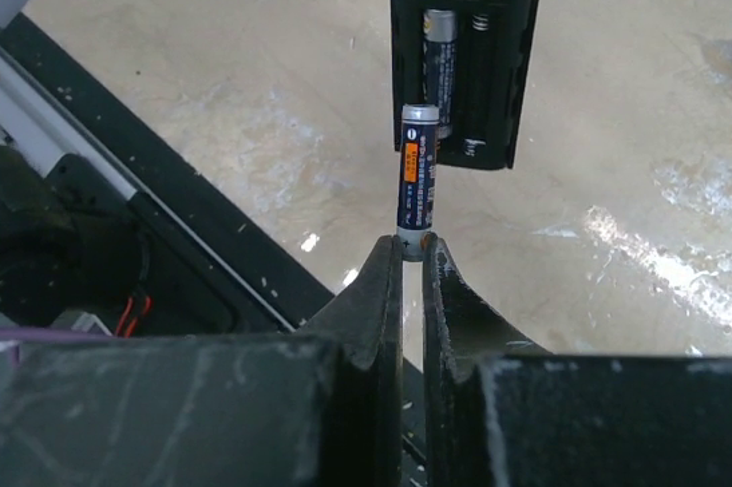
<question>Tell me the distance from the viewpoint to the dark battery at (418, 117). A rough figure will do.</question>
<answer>Around 14 centimeters</answer>
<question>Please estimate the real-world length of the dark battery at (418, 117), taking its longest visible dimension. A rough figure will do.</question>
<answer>Around 4 centimeters</answer>
